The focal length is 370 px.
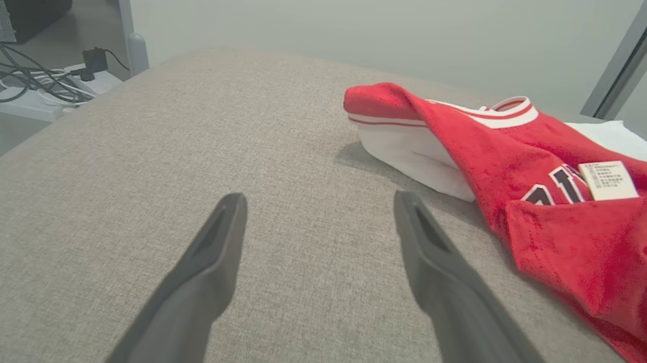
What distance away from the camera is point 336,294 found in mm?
199

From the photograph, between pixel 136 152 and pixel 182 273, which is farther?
pixel 136 152

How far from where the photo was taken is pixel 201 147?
28.7 centimetres

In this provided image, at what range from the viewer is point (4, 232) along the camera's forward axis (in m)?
0.216

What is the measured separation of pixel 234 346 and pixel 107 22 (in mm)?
1798

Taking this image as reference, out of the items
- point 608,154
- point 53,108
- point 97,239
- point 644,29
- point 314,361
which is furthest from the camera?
point 53,108

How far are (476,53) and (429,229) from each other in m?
0.710

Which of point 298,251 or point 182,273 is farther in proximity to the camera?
point 298,251

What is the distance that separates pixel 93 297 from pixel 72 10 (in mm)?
1934

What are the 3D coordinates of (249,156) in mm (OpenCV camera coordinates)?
(-56, -19, 281)

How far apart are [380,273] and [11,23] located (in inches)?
63.89

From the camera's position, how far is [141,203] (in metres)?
0.236

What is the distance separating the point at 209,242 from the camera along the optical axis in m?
0.086

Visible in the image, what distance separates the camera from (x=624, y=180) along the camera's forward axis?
22.3 centimetres

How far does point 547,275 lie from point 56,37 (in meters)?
1.770

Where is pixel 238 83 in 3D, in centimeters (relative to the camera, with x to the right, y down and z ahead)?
(-8.9, -10.2, 38.7)

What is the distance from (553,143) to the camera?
0.273m

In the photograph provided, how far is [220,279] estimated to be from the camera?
0.080m

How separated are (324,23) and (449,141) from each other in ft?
1.890

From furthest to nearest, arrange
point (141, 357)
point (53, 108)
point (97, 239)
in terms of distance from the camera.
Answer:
point (53, 108), point (97, 239), point (141, 357)

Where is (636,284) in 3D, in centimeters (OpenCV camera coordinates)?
(15.1, 5.0, 17.3)

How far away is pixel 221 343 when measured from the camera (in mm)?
178

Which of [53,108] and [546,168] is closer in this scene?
[546,168]
